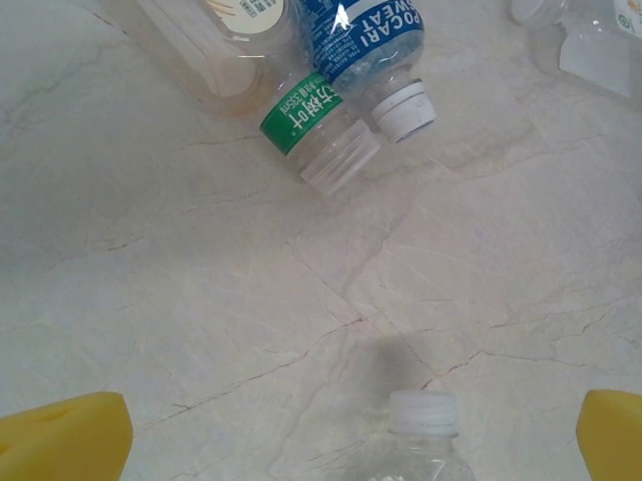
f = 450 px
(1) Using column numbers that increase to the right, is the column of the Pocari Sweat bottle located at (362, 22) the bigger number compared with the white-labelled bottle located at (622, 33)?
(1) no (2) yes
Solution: (1) no
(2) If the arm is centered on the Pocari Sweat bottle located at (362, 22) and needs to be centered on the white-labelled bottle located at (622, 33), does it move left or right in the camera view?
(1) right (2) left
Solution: (1) right
